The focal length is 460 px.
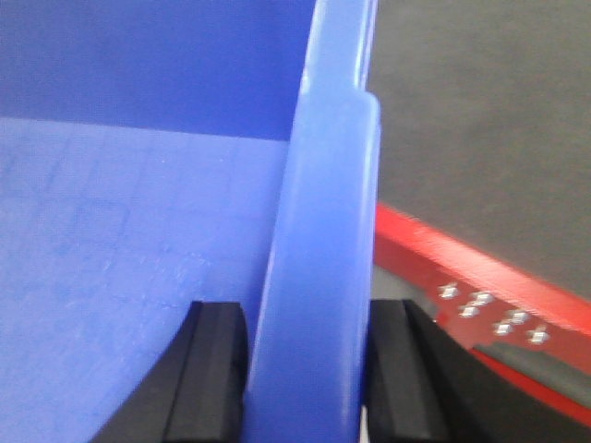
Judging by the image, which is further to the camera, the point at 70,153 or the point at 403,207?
the point at 403,207

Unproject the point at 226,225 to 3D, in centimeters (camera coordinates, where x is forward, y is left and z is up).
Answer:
(28.9, 4.3, -1.2)

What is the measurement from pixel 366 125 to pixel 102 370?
21.6 centimetres

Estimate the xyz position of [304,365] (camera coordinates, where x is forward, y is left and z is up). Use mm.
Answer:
(91, -2, -32)

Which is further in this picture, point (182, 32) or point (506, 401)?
point (182, 32)

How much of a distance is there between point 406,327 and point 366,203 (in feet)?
0.09

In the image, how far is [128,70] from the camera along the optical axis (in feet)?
0.88

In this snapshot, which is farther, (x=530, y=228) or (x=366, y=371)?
(x=530, y=228)

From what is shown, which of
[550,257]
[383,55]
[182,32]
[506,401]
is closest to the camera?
[506,401]

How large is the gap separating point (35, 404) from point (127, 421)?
0.724ft

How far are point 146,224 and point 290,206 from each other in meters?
0.21

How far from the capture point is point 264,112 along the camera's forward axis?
0.29m

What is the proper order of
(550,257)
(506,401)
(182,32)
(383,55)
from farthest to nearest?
(383,55) → (550,257) → (182,32) → (506,401)

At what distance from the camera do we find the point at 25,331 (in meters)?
0.27

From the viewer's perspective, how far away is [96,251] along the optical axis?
286 millimetres

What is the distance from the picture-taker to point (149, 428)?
0.07m

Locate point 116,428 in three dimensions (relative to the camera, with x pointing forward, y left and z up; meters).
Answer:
(0.071, 0.027, -0.034)

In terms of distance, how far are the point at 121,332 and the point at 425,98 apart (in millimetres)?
465

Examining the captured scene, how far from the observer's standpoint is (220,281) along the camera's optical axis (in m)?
0.27

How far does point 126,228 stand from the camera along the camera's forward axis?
0.29 metres

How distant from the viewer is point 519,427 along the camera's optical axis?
6.4cm

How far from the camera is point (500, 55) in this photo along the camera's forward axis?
629 mm
